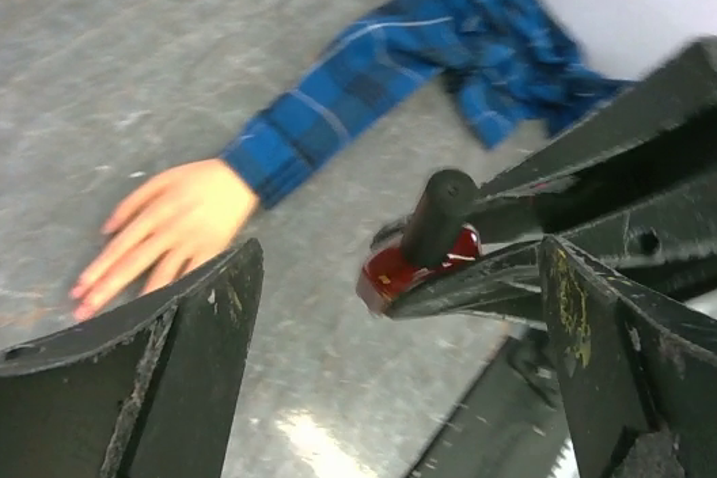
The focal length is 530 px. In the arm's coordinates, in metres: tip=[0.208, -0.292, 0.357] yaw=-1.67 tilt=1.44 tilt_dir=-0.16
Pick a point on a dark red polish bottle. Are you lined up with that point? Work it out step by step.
Dark red polish bottle: at (436, 241)
Where the gripper would land, going straight down: (373, 276)
Error right in the picture ≈ 0.009 m
Error up in the picture ≈ 0.003 m
Picture right, in the arm's axes = (cos(yaw), sin(yaw)) = (cos(-1.67), sin(-1.67)) = (-0.099, -0.995)
Picture up, in the arm's axes = (-sin(yaw), cos(yaw)) = (0.995, -0.099)
Move = error right · picture right + error up · picture up = 0.009 · (-0.099, -0.995) + 0.003 · (0.995, -0.099) = (0.002, -0.009) m
Goal = tip + move = (0.208, -0.292) + (0.002, -0.009) = (0.210, -0.301) m
Length of the move = √(0.002² + (-0.009)²) = 0.009 m
Lined up (within 0.02 m)? 0.009 < 0.02, so yes
